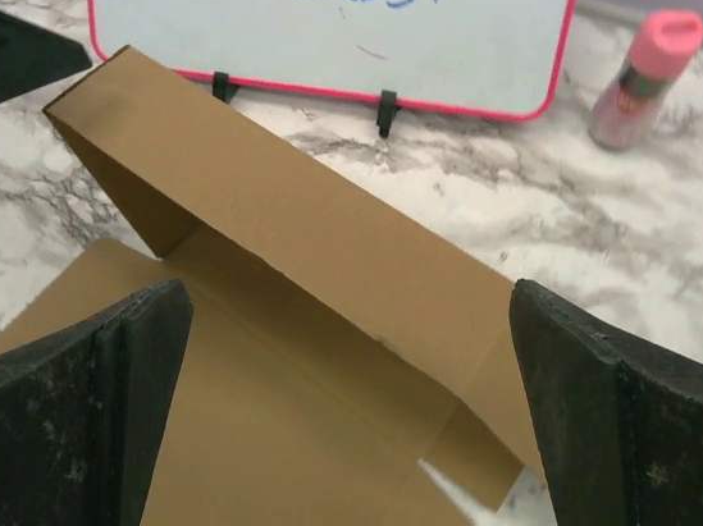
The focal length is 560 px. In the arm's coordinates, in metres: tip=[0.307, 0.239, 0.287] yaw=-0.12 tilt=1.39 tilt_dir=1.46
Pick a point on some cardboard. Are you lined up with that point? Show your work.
Cardboard: pixel (350, 378)
Going straight down, the gripper lands at: (374, 440)
Error right in the image ≈ -0.017 m
Error up in the image ≈ 0.042 m
Image right, in the arm's axes = (cos(yaw), sin(yaw)) = (cos(-0.12), sin(-0.12)) = (0.993, -0.120)
Image up, in the arm's axes = (-sin(yaw), cos(yaw)) = (0.120, 0.993)
Move = error right * image right + error up * image up = -0.017 * (0.993, -0.120) + 0.042 * (0.120, 0.993) = (-0.012, 0.044) m
Target = tip + move = (0.307, 0.239) + (-0.012, 0.044) = (0.295, 0.283) m
Length of the move = sqrt((-0.012)^2 + 0.044^2) = 0.046 m
Lined up (within 0.02 m)? 0.046 >= 0.02, so no
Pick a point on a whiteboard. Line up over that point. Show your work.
Whiteboard: pixel (342, 4)
Going straight down, the gripper lands at: (374, 440)
Error right in the image ≈ -0.021 m
Error up in the image ≈ 0.328 m
Image right, in the arm's axes = (cos(yaw), sin(yaw)) = (cos(-0.12), sin(-0.12)) = (0.993, -0.120)
Image up, in the arm's axes = (-sin(yaw), cos(yaw)) = (0.120, 0.993)
Move = error right * image right + error up * image up = -0.021 * (0.993, -0.120) + 0.328 * (0.120, 0.993) = (0.019, 0.328) m
Target = tip + move = (0.307, 0.239) + (0.019, 0.328) = (0.326, 0.567) m
Length of the move = sqrt(0.019^2 + 0.328^2) = 0.329 m
Lined up already (within 0.02 m)? 0.329 >= 0.02, so no
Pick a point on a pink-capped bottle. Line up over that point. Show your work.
Pink-capped bottle: pixel (667, 42)
Going straight down, the gripper lands at: (374, 440)
Error right in the image ≈ 0.209 m
Error up in the image ≈ 0.240 m
Image right, in the arm's axes = (cos(yaw), sin(yaw)) = (cos(-0.12), sin(-0.12)) = (0.993, -0.120)
Image up, in the arm's axes = (-sin(yaw), cos(yaw)) = (0.120, 0.993)
Move = error right * image right + error up * image up = 0.209 * (0.993, -0.120) + 0.240 * (0.120, 0.993) = (0.236, 0.213) m
Target = tip + move = (0.307, 0.239) + (0.236, 0.213) = (0.543, 0.452) m
Length of the move = sqrt(0.236^2 + 0.213^2) = 0.318 m
Lined up already (within 0.02 m)? 0.318 >= 0.02, so no
